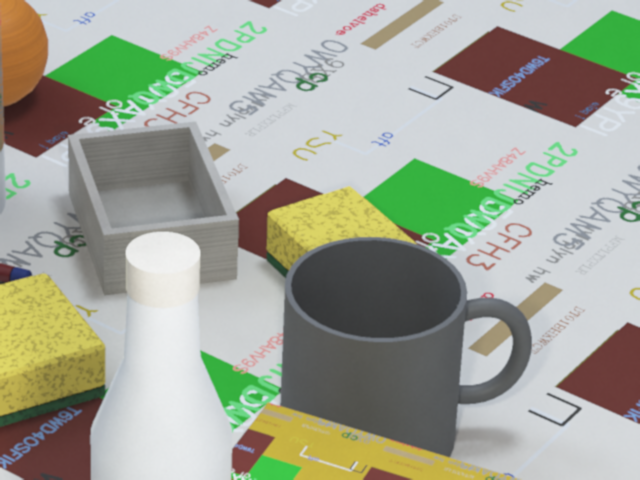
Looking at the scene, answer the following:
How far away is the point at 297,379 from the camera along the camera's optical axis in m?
1.340

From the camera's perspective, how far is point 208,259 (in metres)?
1.487

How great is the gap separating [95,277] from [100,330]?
4.9cm

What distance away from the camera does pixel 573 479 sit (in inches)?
53.82

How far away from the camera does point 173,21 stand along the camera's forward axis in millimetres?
1732

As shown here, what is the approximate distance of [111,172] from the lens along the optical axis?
1557mm

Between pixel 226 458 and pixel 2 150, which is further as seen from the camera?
pixel 2 150

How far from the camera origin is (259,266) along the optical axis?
1511 millimetres

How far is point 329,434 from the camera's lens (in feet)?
4.163

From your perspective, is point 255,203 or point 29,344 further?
point 255,203

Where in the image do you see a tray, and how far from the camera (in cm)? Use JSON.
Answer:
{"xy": [150, 197], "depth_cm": 155.8}

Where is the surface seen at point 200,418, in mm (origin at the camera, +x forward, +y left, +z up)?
(1139, 50, -74)

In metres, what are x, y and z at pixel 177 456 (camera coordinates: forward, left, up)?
(1.136, 0.059, -0.090)

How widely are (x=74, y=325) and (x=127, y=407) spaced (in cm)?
27.3

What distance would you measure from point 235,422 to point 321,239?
5.16 inches

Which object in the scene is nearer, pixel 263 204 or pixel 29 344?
pixel 29 344

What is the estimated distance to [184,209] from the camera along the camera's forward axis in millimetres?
1549

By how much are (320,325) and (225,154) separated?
0.311 m
